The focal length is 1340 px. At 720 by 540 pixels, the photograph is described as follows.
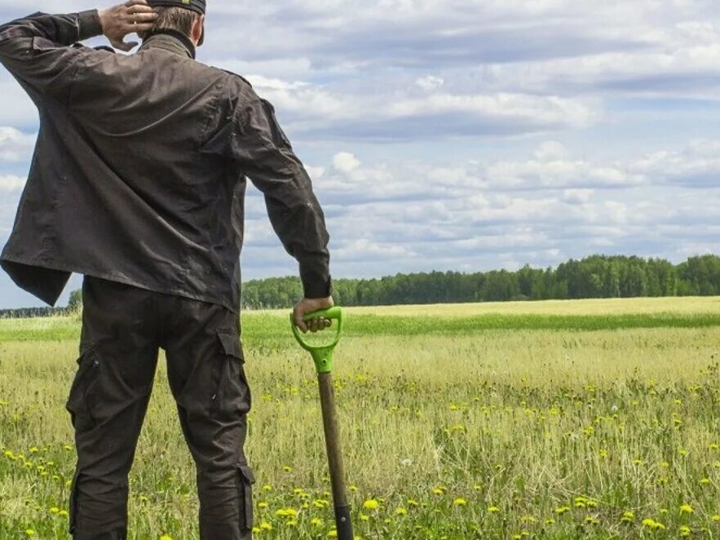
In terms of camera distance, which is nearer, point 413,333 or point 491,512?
point 491,512

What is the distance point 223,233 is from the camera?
577 cm

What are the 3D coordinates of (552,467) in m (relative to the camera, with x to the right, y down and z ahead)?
(1.36, 1.40, 9.50)

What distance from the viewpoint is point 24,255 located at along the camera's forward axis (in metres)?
5.68

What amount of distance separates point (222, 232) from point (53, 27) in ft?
3.96

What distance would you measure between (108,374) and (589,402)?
381 inches

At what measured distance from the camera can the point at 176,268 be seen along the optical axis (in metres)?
5.57

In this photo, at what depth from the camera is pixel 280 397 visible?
15.7 metres

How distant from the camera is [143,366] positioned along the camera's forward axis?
18.6 feet

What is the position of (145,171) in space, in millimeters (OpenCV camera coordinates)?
(-905, -414, 5647)

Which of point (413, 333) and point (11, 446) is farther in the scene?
point (413, 333)

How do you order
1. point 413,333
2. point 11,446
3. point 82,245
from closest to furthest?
point 82,245, point 11,446, point 413,333

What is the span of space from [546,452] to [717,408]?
4454 millimetres

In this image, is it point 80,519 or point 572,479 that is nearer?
point 80,519

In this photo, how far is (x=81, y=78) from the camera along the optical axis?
559cm

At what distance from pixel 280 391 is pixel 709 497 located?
855cm

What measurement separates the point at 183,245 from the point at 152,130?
50 cm

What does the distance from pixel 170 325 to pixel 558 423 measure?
7.25 metres

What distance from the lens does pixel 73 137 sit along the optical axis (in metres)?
5.71

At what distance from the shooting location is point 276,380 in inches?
728

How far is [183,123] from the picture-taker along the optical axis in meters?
5.64

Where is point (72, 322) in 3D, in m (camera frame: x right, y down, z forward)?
(-10.12, 1.85, 47.12)

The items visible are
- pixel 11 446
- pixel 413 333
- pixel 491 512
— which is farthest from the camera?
pixel 413 333
